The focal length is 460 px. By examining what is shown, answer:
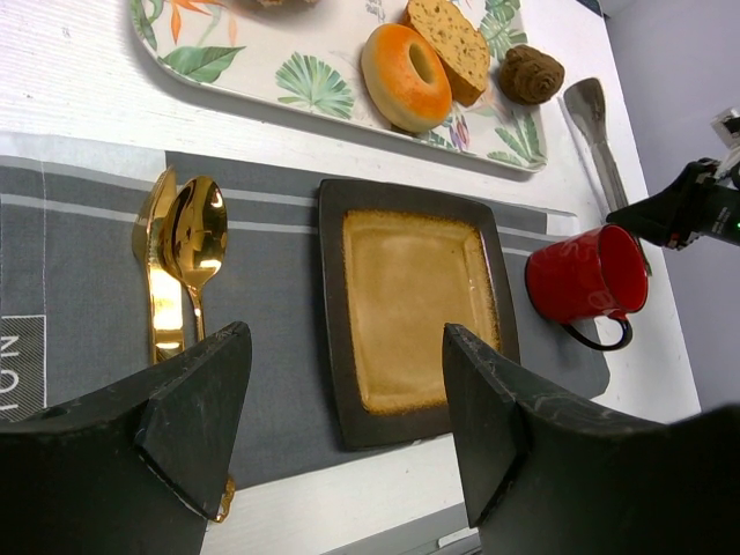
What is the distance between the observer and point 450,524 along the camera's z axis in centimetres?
36.4

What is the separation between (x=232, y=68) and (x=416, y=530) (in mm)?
375

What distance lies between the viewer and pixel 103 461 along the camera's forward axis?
0.07 m

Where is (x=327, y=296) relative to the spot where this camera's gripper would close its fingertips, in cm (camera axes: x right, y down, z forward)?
(-1.8, -0.7, 16.5)

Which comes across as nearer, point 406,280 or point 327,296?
point 327,296

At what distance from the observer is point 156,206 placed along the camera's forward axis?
27.7cm

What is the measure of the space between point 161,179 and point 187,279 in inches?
2.58

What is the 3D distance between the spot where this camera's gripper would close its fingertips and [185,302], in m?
0.17

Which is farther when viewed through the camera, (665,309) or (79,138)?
(665,309)

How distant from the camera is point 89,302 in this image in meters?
0.25

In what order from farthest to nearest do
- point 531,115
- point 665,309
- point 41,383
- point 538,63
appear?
point 665,309
point 531,115
point 538,63
point 41,383

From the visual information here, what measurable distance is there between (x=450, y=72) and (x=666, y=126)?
51.8cm

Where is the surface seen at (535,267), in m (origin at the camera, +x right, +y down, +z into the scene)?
(0.182, -0.015, 0.472)

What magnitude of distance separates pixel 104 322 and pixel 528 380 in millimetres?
238

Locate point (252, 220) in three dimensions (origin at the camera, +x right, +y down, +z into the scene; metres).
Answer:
(-0.076, -0.043, 0.317)

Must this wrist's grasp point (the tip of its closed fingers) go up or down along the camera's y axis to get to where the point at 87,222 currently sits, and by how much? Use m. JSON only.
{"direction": "up", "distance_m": 0.051}

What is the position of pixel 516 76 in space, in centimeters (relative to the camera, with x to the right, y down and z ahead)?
(17.2, -22.8, 50.1)

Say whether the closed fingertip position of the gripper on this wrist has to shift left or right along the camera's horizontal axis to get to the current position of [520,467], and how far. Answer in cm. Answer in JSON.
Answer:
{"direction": "right", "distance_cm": 3.3}

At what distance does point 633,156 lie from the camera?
2.349 ft

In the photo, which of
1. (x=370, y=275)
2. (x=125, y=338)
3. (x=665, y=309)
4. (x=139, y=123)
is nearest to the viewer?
(x=125, y=338)

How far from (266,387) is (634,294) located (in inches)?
14.30

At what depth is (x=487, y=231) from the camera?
16.89 inches

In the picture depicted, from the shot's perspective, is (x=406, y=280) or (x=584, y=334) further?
(x=584, y=334)

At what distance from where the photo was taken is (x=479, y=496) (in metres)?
0.10

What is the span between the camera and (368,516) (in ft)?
1.06

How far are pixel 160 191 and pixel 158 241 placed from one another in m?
0.03

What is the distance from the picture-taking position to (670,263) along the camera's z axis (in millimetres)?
732
